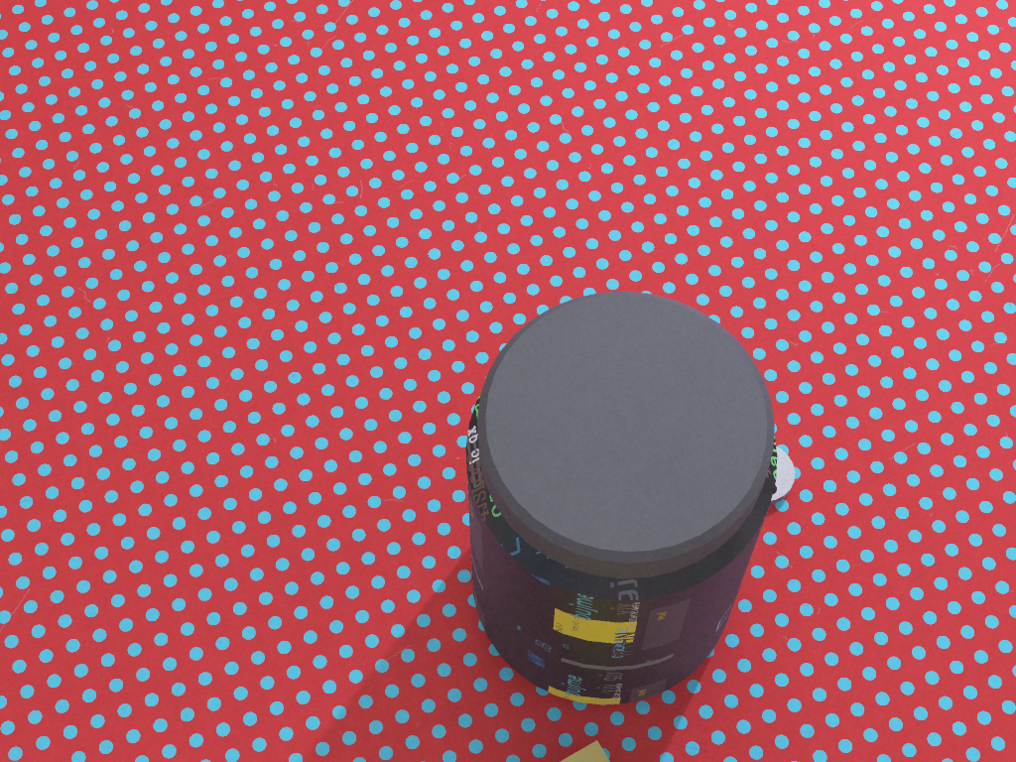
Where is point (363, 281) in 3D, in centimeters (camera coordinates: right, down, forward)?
(-4.7, -3.2, 57.9)

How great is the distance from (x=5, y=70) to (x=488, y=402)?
0.899ft

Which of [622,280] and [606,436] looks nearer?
[606,436]

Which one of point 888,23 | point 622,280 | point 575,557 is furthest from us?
point 888,23

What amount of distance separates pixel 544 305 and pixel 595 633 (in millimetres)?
151

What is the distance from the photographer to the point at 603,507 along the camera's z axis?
41.7 cm

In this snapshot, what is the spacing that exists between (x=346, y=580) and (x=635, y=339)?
0.14 m

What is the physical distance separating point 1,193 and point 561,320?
0.24 metres

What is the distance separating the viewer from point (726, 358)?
1.424ft

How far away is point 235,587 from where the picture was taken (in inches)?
21.05

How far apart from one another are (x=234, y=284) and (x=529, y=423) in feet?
0.60

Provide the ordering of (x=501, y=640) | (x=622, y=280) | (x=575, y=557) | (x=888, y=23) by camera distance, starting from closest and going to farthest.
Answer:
(x=575, y=557)
(x=501, y=640)
(x=622, y=280)
(x=888, y=23)

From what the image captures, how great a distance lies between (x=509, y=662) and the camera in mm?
516

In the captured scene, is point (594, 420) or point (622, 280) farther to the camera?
point (622, 280)

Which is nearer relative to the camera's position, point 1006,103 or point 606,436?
point 606,436

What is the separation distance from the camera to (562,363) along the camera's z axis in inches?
17.06

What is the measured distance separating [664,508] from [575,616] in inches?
1.77

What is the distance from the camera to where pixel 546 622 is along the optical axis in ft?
1.51

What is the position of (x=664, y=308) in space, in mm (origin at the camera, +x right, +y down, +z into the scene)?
(38, -18, 440)

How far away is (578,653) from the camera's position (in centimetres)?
47.2

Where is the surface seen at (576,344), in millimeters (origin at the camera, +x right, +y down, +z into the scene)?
(17, -9, 435)

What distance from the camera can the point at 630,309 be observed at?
17.31 inches

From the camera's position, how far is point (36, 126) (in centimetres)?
60.5
